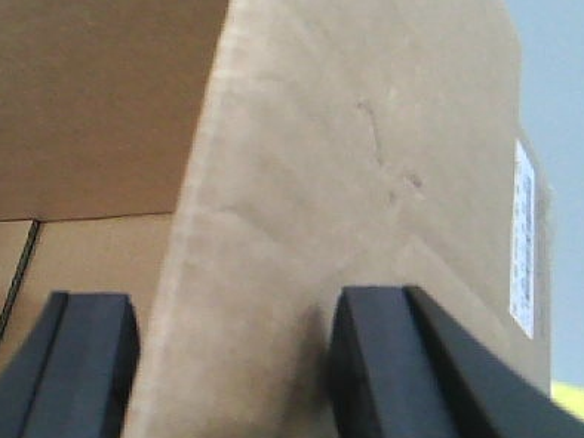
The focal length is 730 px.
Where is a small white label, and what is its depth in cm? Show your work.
Position in the image: (523, 207)
Opposite edges: (521, 329), (524, 148)
Span in pixels = sqrt((524 - 521)^2 + (329 - 148)^2) = 181 px
Real span ≈ 5.8 cm
Depth = focal length * real span / span in pixels = 730 * 5.8 / 181 = 23.4 cm
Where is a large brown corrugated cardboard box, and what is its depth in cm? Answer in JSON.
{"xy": [203, 42], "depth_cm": 25.5}
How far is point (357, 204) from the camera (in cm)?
12.7
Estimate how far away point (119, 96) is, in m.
0.289
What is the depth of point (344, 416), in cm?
9.8
